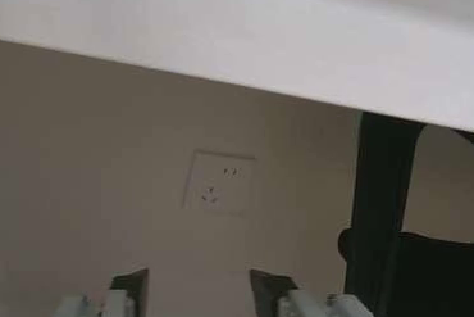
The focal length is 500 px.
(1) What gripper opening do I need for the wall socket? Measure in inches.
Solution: Approximately 3.5 inches.
